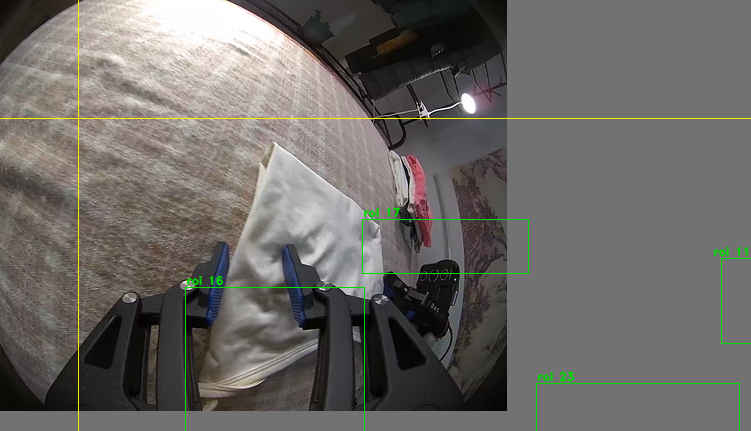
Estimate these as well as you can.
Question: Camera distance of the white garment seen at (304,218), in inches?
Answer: Looks like 6.2 inches.

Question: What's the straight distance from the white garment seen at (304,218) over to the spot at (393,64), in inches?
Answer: Roughly 36.9 inches.

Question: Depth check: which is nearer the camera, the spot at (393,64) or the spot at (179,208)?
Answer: It's the spot at (179,208).

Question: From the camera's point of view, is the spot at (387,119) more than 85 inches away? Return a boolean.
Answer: False

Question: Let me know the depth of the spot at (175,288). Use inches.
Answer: The spot at (175,288) sits about 3.0 inches away.

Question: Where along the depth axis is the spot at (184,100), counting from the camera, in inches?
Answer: It's roughly 5.4 inches from the lens.

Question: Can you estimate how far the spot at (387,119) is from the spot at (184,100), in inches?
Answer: roughly 65.0 inches

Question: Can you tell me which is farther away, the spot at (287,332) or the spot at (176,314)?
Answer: The spot at (287,332) is more distant.

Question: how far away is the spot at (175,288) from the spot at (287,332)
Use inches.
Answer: Estimated: 3.7 inches.

